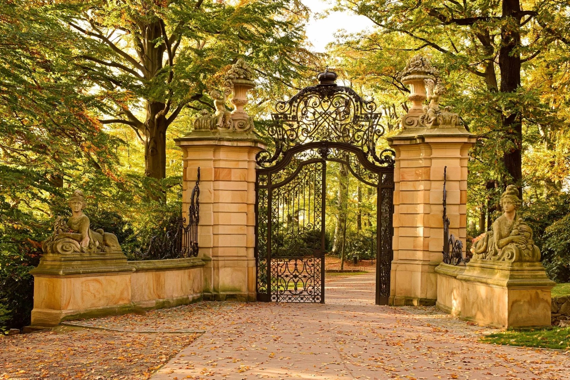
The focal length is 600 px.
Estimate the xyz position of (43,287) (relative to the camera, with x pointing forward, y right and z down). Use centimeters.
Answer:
(934, -375, 152)

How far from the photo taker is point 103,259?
9969mm

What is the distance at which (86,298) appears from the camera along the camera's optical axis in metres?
9.61

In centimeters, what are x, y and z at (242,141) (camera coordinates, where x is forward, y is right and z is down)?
(1247, -88, -101)

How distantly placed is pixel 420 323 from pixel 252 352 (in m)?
3.79

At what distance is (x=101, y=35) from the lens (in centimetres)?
1711

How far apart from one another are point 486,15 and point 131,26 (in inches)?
378

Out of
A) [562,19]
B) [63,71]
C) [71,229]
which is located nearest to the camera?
[71,229]

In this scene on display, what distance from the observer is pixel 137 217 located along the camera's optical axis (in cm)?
1370

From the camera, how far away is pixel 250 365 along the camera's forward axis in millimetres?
6391

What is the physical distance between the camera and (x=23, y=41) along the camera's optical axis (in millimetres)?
9523

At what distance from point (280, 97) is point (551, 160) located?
926 cm

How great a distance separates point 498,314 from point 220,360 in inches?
181

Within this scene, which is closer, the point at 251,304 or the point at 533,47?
the point at 251,304

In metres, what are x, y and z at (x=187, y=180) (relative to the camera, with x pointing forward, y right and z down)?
(12.66, -2.06, -0.21)

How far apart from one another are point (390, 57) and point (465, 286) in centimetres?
1095

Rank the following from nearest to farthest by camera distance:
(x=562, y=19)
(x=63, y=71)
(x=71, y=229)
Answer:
(x=71, y=229) < (x=63, y=71) < (x=562, y=19)

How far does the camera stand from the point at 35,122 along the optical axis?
10.1 m

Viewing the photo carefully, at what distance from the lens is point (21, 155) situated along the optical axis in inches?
463

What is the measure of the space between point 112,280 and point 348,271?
1805 cm

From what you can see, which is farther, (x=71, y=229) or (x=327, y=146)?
(x=327, y=146)

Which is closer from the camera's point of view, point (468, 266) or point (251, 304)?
point (468, 266)

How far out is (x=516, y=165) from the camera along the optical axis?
16391mm
